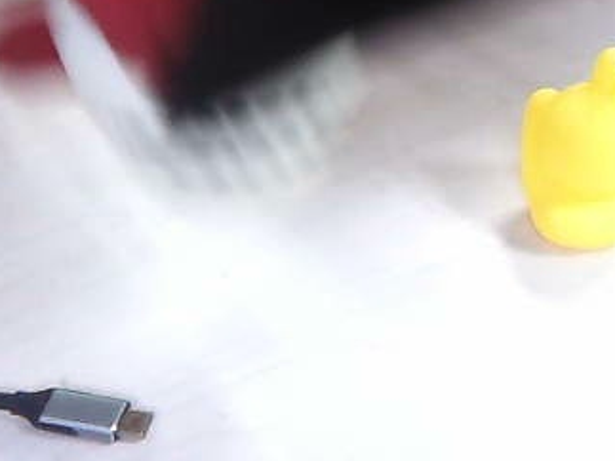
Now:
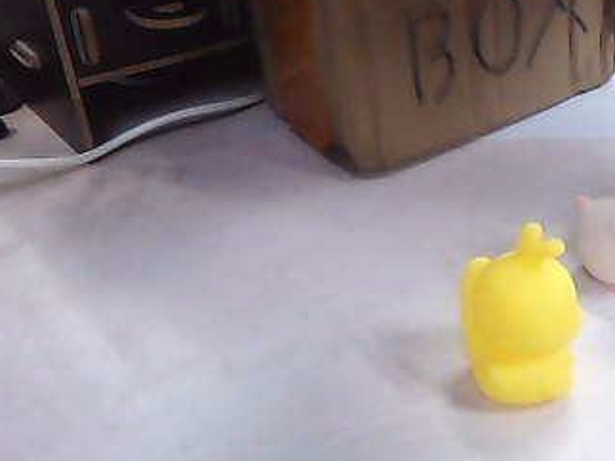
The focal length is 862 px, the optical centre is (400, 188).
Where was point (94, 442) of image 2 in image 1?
[126, 266]
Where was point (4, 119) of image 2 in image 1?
out of view
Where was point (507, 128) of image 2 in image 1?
out of view
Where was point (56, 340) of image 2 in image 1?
[83, 161]
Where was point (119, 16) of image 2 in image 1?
out of view
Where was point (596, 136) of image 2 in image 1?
out of view
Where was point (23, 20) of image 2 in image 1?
out of view
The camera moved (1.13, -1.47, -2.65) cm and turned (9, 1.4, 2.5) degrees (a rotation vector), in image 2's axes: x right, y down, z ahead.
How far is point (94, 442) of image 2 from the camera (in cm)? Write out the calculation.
In image 1: (126, 266)
Lens distortion: small
Corrected for the turn = (126, 266) rotated by (-9, -1.4, -2.5) degrees = (101, 420)
Shift in y = 420 - 442 = -22 px
Pixels from centre = 420 - 188 = 232 px
Depth = (focal length * move down - pixels from centre * move ahead) / shift = (862 * (-1.47) - 232 * (-2.65)) / (-22) = (-1267.14 - (-614.8)) / (-22) = -652.34 / (-22) = 29.7 cm
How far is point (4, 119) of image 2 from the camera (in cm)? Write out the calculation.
In image 1: out of view, so can't triangulate
Estimated depth ~ 51.4 cm
